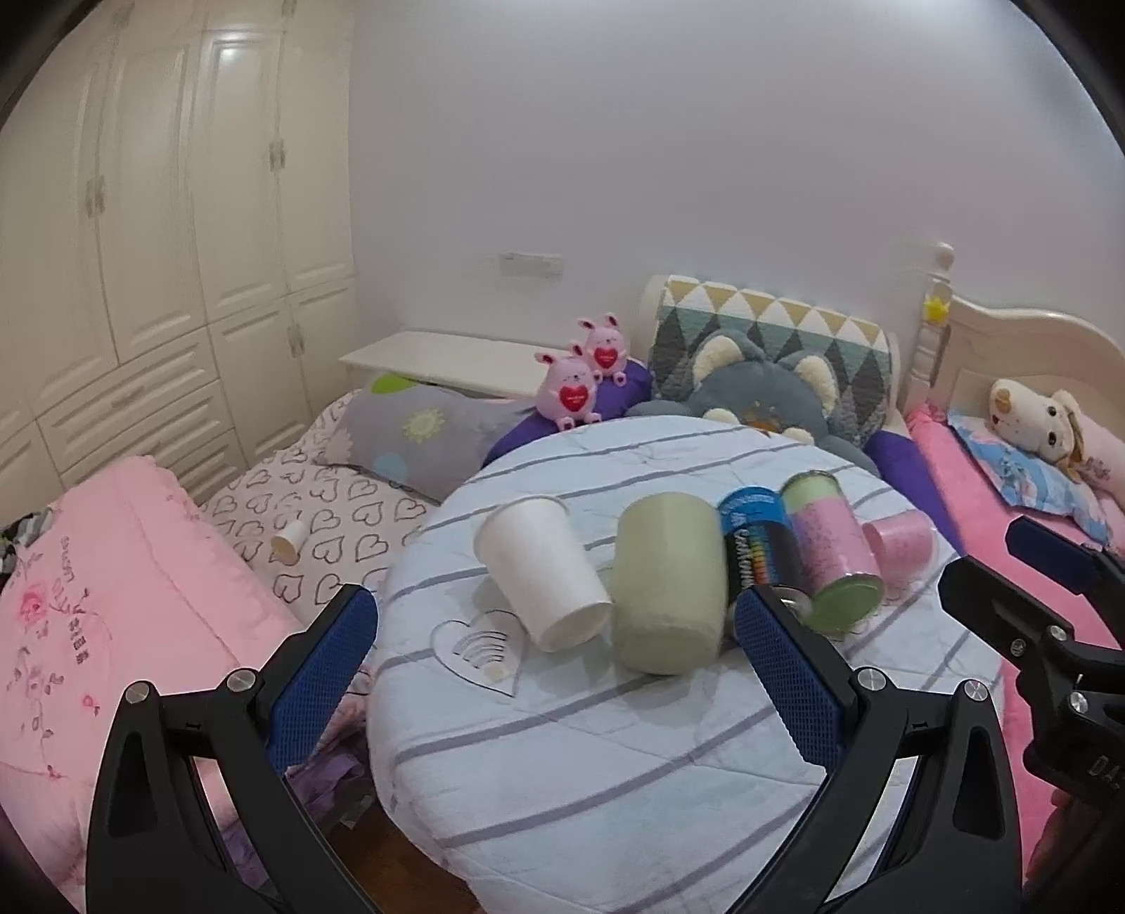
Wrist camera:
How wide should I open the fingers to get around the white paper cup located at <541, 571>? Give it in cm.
Approximately 5.9 centimeters.

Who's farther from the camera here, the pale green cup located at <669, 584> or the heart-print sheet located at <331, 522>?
The heart-print sheet is farther.

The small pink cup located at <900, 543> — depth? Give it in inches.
Depth: 10.6 inches.

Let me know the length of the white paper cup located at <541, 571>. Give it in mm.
Roughly 101 millimeters.

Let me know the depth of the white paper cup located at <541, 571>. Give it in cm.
Approximately 25.6 centimeters.

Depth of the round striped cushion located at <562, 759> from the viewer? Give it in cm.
Roughly 19.8 centimeters.

